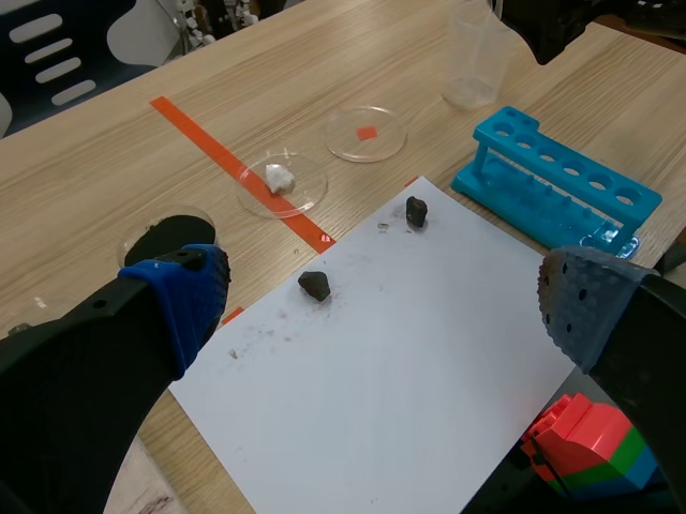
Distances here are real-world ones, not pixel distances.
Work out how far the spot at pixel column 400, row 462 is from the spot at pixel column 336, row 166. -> Around 29.2 cm.
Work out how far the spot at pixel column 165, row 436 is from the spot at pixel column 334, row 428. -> Around 12.0 cm.
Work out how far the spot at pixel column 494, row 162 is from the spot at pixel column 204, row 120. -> Around 33.3 cm.
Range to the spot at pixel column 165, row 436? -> Around 29.5 cm.
